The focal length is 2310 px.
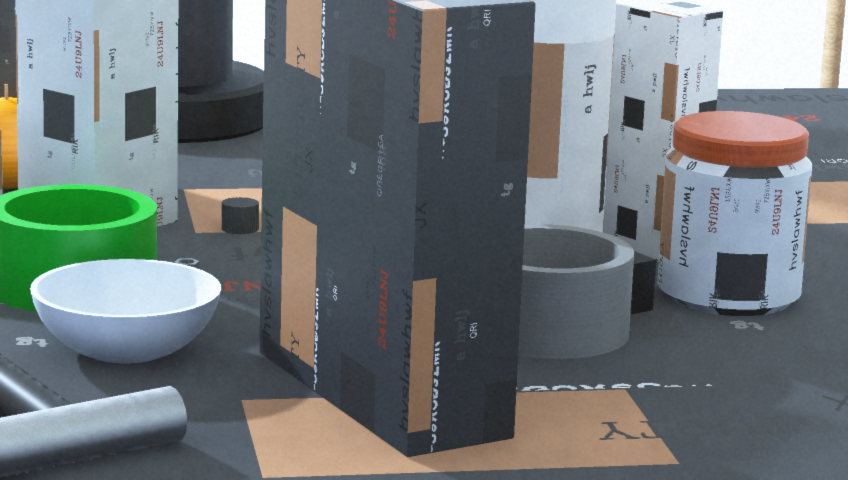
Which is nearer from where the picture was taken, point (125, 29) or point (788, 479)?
point (788, 479)

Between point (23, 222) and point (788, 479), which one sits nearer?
point (788, 479)

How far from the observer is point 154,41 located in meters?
1.40

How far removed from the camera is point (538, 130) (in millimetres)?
1299

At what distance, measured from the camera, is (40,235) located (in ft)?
4.14

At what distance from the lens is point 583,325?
1.23m

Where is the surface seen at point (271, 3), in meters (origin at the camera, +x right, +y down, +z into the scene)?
(-0.077, -0.119, 1.161)

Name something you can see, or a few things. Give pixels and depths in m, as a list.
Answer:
- cap (240, 215): 1.428 m

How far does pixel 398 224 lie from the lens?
3.507 ft

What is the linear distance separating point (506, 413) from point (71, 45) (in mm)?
414

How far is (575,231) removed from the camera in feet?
4.24

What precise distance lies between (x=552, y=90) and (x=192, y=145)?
0.42 metres

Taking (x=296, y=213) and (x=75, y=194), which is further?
(x=75, y=194)

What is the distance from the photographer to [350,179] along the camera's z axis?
1107 mm

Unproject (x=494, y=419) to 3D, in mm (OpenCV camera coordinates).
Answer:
(34, 86, 1107)

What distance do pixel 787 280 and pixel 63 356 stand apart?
16.14 inches

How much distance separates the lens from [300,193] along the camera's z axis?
1.16 m

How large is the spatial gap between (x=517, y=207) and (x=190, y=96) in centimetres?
60.0
